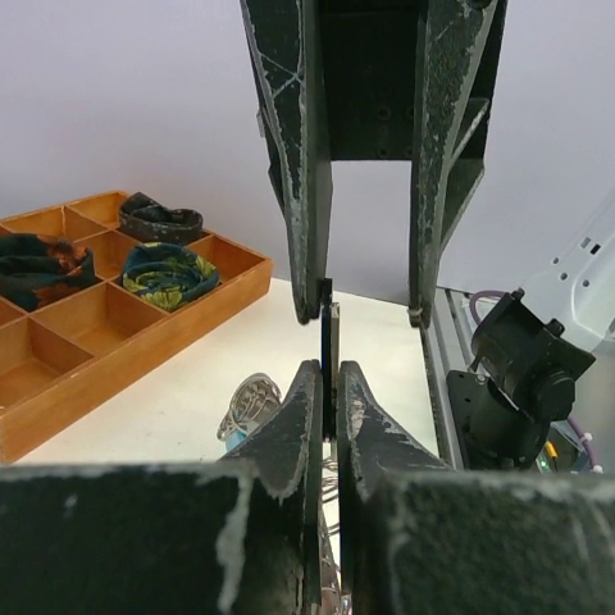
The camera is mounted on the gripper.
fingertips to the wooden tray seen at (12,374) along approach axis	150 mm
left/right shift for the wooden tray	280 mm left
